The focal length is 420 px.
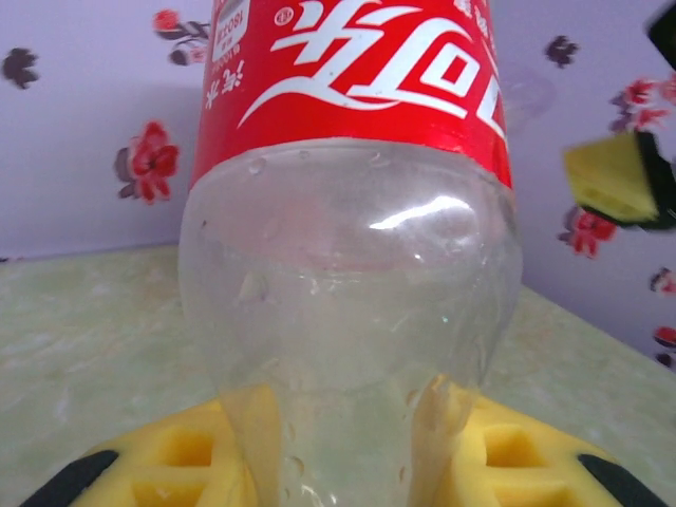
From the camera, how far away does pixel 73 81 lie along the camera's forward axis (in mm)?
485

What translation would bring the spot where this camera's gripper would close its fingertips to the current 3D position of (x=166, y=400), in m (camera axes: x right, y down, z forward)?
(-0.155, 0.103, 0.275)

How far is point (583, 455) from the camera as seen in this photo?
2.42 inches

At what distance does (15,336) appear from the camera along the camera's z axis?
39.8 centimetres

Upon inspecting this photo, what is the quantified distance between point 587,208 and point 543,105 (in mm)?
607

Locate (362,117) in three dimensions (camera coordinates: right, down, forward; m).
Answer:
(0.005, -0.026, 0.079)

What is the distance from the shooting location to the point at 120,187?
1.874ft

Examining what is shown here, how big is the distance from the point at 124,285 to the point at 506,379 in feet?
1.578

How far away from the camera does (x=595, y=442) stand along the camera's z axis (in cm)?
44.1

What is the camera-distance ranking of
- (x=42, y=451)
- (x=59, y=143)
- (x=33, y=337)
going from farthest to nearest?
1. (x=59, y=143)
2. (x=33, y=337)
3. (x=42, y=451)

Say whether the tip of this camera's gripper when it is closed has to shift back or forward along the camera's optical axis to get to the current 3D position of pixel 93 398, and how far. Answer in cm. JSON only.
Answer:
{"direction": "forward", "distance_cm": 26.2}

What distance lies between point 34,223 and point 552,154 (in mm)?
831

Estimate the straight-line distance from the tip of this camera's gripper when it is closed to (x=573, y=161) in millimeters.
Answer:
215

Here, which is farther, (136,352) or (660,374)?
(660,374)

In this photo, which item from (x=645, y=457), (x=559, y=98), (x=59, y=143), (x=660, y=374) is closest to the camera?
(x=645, y=457)

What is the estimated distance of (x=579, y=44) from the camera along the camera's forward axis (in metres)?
0.704

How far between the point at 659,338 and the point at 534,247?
246 millimetres

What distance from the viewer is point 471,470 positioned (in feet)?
0.190

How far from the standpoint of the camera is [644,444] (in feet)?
1.490

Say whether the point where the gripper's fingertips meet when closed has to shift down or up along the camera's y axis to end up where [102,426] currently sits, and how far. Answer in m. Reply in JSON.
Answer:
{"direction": "down", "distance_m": 0.112}

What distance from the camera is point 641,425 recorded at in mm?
482

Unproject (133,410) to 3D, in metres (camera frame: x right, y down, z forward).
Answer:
(-0.176, 0.135, 0.355)

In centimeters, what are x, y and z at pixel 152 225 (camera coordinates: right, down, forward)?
(-28.0, -4.2, 62.4)

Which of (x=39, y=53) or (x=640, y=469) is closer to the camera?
(x=640, y=469)

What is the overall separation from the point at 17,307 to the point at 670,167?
581 mm

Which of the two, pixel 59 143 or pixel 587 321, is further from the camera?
pixel 587 321

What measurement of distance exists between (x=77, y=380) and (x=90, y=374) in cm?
1.1
